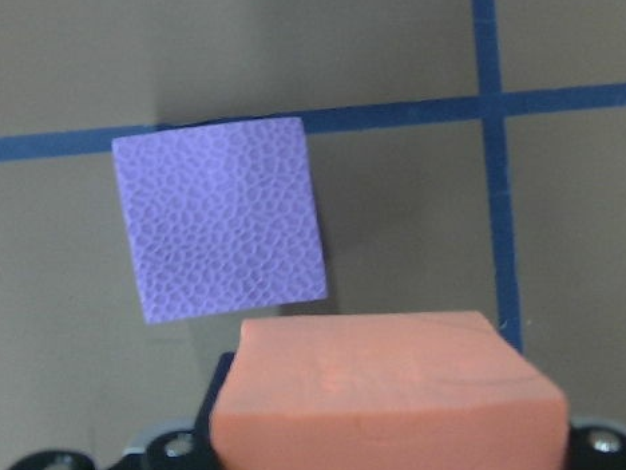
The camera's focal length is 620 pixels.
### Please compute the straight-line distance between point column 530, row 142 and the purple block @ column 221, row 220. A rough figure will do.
approx. 5 in

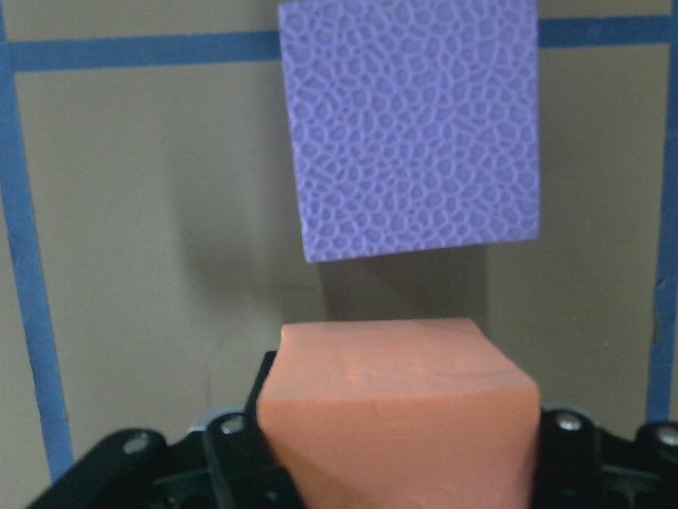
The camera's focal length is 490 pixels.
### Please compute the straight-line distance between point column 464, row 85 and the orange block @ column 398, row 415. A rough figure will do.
approx. 3 in

